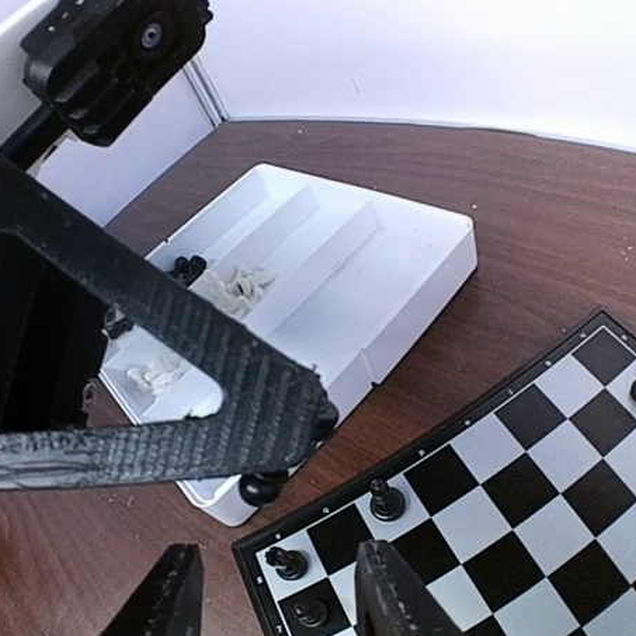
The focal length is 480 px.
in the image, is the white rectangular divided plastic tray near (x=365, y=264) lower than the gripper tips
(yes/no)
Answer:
no
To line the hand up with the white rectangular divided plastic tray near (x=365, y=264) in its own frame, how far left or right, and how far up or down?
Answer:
76 millimeters right and 35 millimeters down
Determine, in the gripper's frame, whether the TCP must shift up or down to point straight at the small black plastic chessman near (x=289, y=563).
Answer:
down
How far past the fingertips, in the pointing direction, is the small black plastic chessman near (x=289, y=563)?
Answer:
93 millimeters
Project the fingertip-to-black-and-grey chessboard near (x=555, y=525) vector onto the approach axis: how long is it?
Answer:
72 millimeters
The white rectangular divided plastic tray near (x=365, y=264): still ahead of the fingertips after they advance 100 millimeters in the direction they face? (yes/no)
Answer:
yes
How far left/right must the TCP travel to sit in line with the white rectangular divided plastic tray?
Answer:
76 millimeters right
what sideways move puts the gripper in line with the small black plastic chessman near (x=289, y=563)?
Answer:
8 millimeters right
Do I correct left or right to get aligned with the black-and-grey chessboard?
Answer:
right
